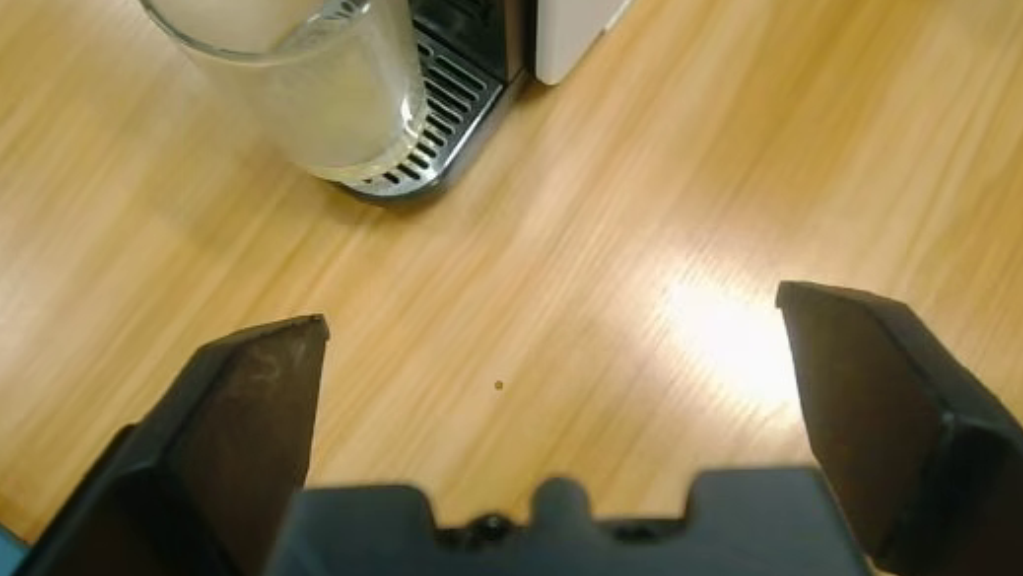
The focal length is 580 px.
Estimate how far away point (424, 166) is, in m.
0.242
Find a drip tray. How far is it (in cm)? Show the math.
Pixel: (470, 101)
Opposite edges: (406, 195), (466, 60)
Apparent span = √((466 - 406)² + (195 - 60)²) = 148 px
True span ≈ 6.4 cm
Depth = focal length × true span / apparent span = 580 × 6.4 / 148 = 25.1 cm
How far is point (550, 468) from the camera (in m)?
0.252
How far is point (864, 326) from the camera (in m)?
0.093
